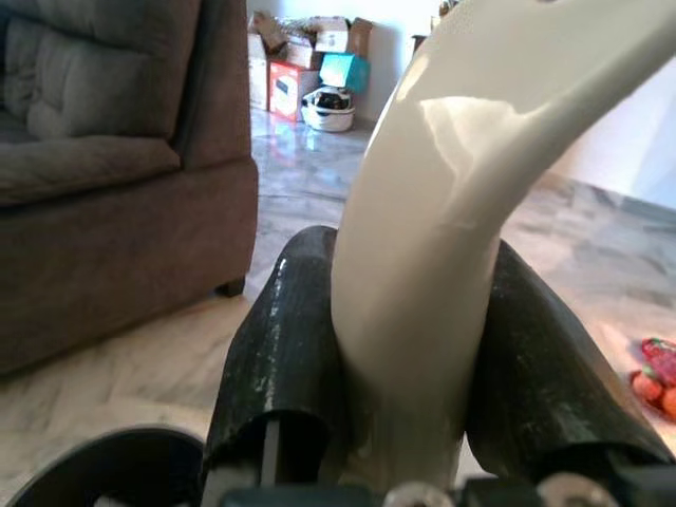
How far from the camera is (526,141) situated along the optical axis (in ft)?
0.21

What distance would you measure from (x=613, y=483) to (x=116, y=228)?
97.6 cm

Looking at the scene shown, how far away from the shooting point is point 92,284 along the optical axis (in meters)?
0.92

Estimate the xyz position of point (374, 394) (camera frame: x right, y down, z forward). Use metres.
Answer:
(0.005, 0.021, 0.062)

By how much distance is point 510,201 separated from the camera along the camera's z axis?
6.8cm

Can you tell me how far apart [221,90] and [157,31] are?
16.3 centimetres

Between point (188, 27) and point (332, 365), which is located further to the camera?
point (188, 27)

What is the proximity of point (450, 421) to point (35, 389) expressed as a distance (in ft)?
3.88

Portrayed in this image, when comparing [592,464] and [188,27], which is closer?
[592,464]

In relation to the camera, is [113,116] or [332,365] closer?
[332,365]

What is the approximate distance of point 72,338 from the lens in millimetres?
946

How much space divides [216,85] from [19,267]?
53.7cm

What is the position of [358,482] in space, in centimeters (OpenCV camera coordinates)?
(0.3, 3.9, 7.1)

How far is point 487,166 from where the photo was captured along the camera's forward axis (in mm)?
65

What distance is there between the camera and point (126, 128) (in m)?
0.90

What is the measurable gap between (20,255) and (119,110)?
0.34m

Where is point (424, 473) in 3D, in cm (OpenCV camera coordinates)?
(1.4, 3.6, 6.9)

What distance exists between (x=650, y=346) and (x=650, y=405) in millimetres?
216

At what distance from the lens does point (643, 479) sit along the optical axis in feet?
0.21

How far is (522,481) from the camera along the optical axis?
65mm

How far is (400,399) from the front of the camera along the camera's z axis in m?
0.06
